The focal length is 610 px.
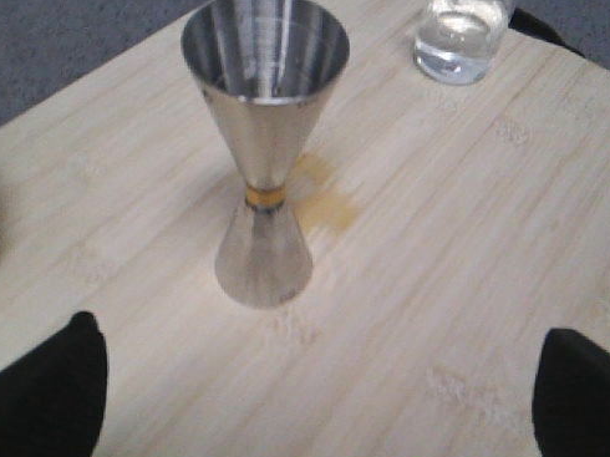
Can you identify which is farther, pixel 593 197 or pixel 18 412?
pixel 593 197

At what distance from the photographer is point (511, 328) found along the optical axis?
0.834 ft

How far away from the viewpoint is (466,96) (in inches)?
13.14

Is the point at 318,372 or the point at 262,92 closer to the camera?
the point at 262,92

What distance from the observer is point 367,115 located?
320mm

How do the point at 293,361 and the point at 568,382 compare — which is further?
the point at 293,361

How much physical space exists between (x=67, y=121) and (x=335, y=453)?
0.643 ft

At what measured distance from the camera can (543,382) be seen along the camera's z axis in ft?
0.352

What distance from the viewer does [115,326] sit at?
0.790 ft

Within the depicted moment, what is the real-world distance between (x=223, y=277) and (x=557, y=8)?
0.314 meters

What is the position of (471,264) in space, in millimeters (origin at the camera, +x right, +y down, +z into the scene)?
(74, 16, 271)

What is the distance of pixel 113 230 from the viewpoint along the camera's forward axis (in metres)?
0.265

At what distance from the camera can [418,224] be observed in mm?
281

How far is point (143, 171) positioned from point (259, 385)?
11.5 centimetres

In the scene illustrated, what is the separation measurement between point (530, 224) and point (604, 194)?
0.046 m

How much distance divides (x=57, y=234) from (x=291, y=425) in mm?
125

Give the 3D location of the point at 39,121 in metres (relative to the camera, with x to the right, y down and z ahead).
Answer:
(-0.126, -0.051, 0.297)

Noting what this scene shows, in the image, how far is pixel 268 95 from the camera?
0.202 metres

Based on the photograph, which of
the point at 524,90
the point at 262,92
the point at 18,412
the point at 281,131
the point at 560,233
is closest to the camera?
the point at 18,412

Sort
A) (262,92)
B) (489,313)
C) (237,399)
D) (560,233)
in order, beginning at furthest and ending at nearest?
(560,233) → (489,313) → (237,399) → (262,92)

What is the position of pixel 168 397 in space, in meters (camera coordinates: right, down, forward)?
(-0.049, 0.060, 0.227)

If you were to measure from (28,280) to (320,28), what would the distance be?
0.503 feet

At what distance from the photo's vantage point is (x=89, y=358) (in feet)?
0.336
